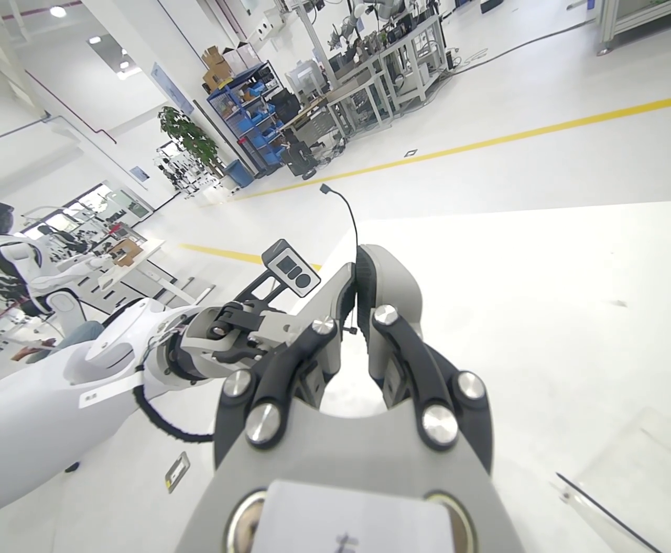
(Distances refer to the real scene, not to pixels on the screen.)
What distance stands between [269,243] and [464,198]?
2032mm

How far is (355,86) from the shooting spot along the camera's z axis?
3441 mm

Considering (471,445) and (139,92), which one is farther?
(139,92)

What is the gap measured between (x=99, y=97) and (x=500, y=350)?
7638 millimetres

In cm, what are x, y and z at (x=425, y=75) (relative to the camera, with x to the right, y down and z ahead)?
(100.9, -266.4, 338.3)

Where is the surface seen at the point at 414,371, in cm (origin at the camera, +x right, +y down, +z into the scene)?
(1.8, 3.4, 7.0)

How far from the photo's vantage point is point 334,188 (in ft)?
9.457

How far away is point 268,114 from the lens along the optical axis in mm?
4422

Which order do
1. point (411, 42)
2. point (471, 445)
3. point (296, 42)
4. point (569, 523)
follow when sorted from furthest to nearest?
point (296, 42) → point (411, 42) → point (569, 523) → point (471, 445)

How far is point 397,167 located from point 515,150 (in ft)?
3.423

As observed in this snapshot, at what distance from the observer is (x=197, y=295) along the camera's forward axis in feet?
8.398

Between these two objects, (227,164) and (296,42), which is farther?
(227,164)

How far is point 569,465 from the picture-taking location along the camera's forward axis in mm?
209

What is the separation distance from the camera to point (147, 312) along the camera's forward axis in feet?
0.796

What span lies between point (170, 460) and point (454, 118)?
3720 millimetres

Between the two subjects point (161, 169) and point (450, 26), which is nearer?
point (450, 26)

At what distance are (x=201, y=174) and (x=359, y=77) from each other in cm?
438.8

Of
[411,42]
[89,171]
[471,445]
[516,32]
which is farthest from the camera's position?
[89,171]

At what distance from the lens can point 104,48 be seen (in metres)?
4.483

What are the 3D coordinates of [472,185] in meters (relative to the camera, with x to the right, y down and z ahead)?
(0.858, -0.537, 1.709)

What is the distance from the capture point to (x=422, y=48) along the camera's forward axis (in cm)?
344.8

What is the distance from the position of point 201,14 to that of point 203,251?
4236 mm

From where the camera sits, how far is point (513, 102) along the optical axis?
88.79 inches
